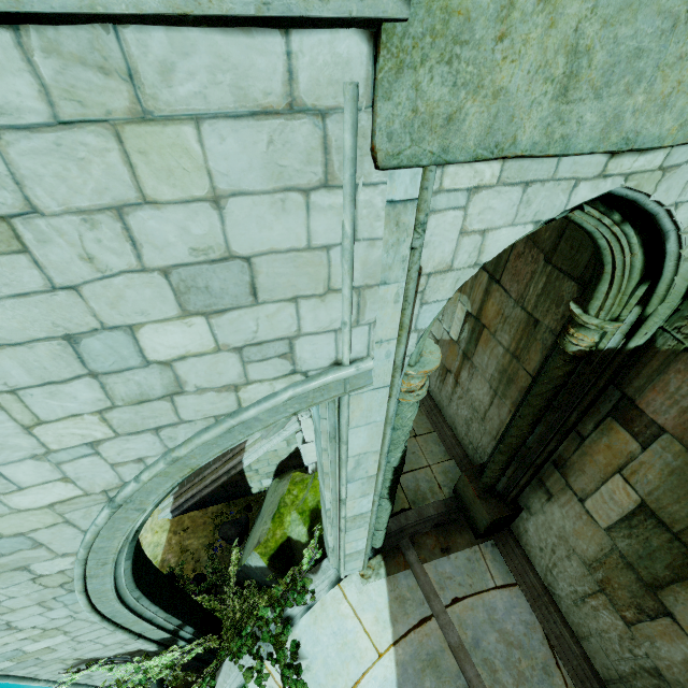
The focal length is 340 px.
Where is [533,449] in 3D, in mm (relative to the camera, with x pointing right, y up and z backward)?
(2939, -1640, -5328)

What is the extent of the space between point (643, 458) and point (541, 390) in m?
1.25

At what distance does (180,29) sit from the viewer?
1157mm

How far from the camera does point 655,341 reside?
12.0 feet

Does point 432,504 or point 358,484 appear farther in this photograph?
point 432,504

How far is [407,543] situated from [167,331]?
6.71m

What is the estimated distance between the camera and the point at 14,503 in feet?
8.14

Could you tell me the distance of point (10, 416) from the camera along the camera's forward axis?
198 centimetres

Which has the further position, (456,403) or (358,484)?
(456,403)

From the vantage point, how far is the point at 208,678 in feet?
17.1

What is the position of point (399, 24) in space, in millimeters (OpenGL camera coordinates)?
(208, 1204, -1295)

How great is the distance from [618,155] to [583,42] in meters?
0.76

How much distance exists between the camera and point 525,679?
541cm

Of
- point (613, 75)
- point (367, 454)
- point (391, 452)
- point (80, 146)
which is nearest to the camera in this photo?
point (80, 146)

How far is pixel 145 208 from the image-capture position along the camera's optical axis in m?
1.49

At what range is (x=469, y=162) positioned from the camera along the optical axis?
174cm

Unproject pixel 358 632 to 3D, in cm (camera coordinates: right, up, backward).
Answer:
(25, -489, -582)

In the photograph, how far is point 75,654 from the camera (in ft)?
16.3

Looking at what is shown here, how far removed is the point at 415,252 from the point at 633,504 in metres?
4.59

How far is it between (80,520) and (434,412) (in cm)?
754

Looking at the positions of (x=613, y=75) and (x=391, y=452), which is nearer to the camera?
(x=613, y=75)

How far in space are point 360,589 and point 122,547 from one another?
4.50 metres

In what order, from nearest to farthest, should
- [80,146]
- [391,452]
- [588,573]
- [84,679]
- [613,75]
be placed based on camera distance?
[80,146], [613,75], [391,452], [588,573], [84,679]
